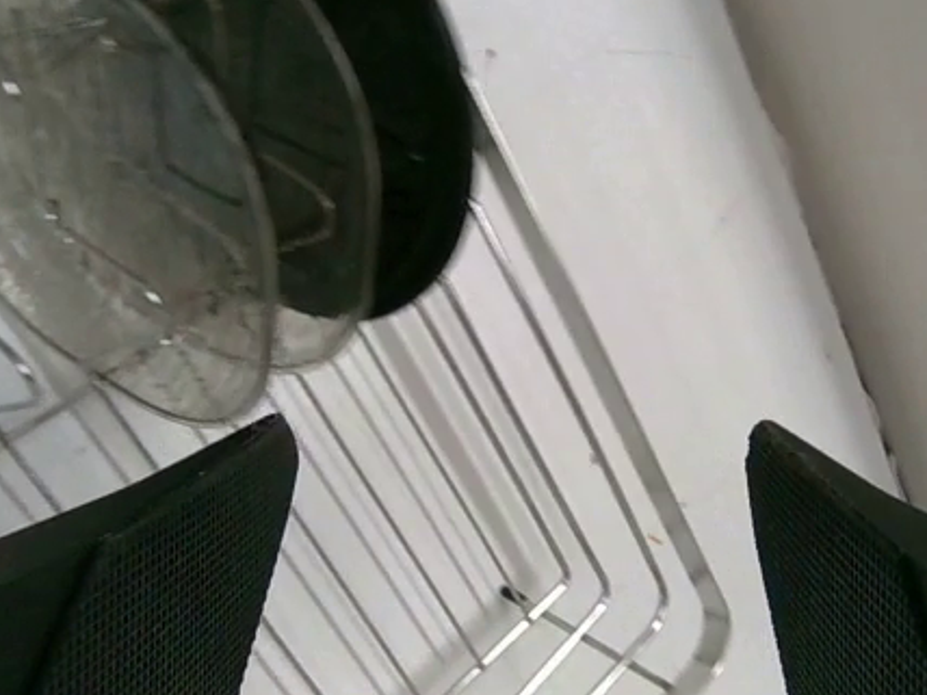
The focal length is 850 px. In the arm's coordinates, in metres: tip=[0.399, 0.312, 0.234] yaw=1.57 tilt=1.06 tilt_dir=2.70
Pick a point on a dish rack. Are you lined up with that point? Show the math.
Dish rack: pixel (494, 622)
Going straight down, the gripper lands at: (196, 390)
Offset right in the image ≈ 0.140 m
Offset up in the image ≈ -0.115 m
Image right, in the arm's axes = (cos(yaw), sin(yaw)) = (cos(1.57), sin(1.57)) = (0.001, 1.000)
Image up, in the arm's axes = (-sin(yaw), cos(yaw)) = (-1.000, 0.001)
Move = offset right × image right + offset up × image up = 0.140 × (0.001, 1.000) + (-0.115) × (-1.000, 0.001) = (0.115, 0.140) m
Target = tip + move = (0.399, 0.312) + (0.115, 0.140) = (0.514, 0.452) m
Length of the move = √(0.115² + 0.140²) = 0.181 m
Lined up (within 0.02 m)? 0.181 ≥ 0.02, so no
